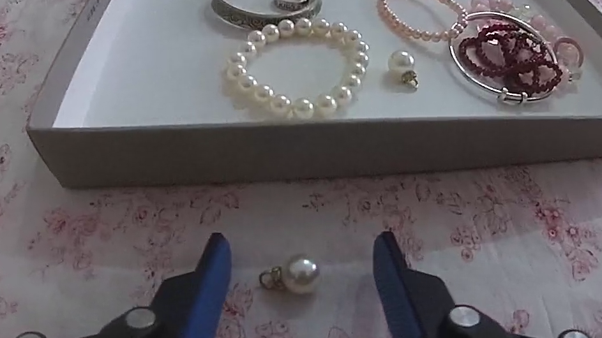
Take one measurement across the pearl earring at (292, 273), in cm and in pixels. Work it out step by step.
True size ≈ 1.5 cm
Edge pixels: (269, 269), (317, 278)
Size in pixels = √((317 − 269)² + (278 − 269)²) = 49 px
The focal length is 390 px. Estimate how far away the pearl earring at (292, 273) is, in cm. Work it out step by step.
Depth = focal length × true size / size in pixels = 390 × 1.5 / 49 = 11.9 cm
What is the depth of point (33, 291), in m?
0.11
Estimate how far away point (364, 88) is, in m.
0.18
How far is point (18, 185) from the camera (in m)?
0.14
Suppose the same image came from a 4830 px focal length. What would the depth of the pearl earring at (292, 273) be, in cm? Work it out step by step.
Depth = focal length × true size / size in pixels = 4830 × 1.5 / 49 = 147.9 cm
